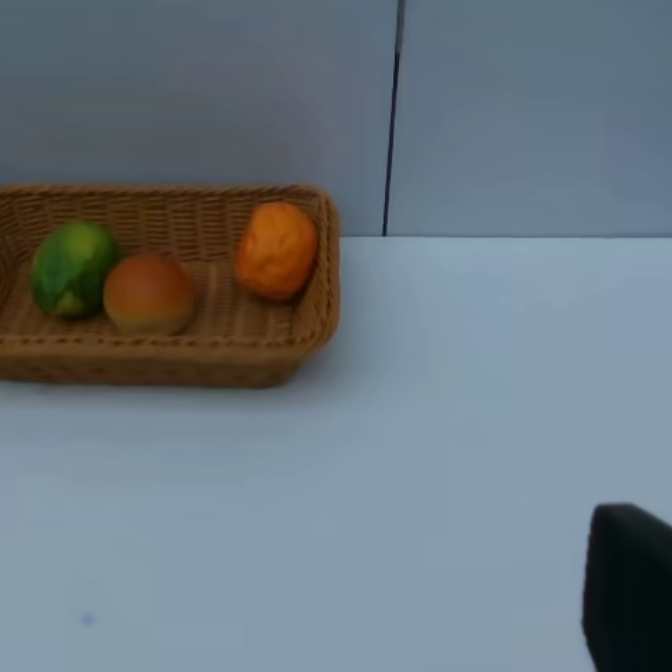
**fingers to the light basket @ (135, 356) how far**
43.8 centimetres

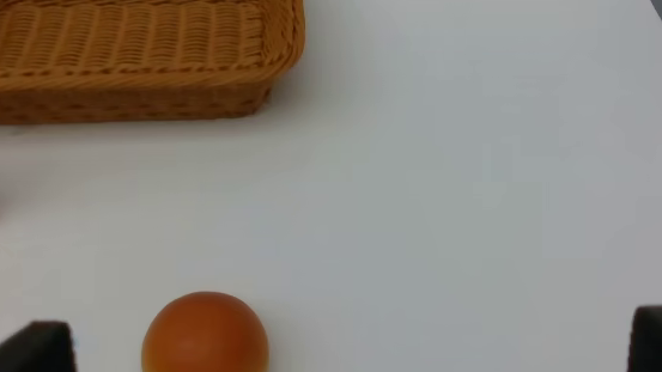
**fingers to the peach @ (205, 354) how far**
26.2 centimetres

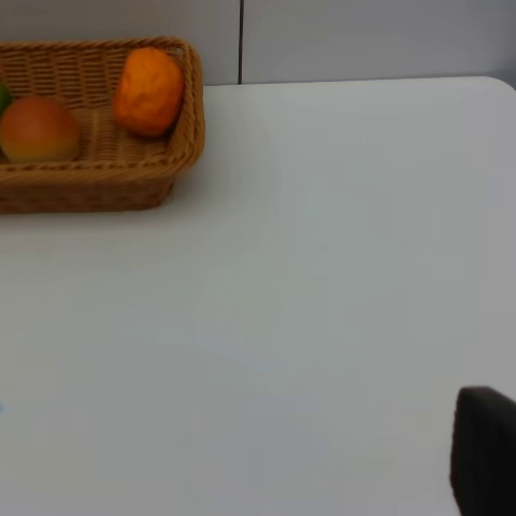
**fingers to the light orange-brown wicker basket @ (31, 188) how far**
41.8 centimetres

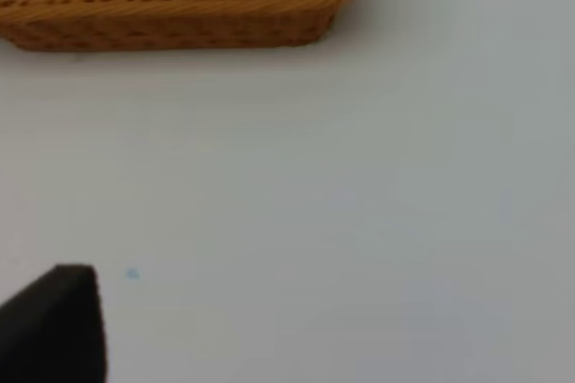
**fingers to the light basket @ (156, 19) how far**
41.8 centimetres

